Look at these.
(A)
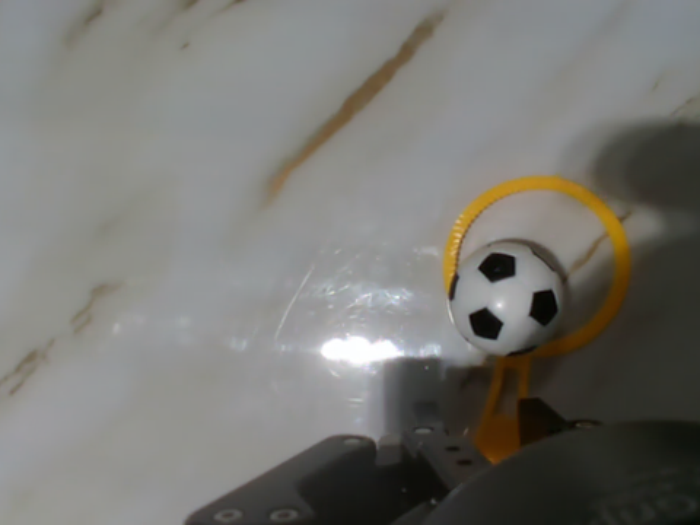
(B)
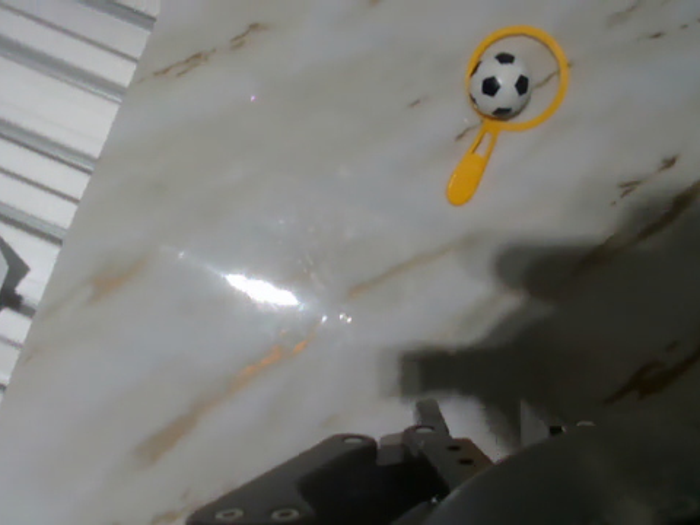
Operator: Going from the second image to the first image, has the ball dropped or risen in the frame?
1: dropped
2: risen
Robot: 1
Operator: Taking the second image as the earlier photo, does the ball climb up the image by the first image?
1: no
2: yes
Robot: 1
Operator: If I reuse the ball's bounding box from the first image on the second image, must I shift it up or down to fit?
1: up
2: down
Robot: 1
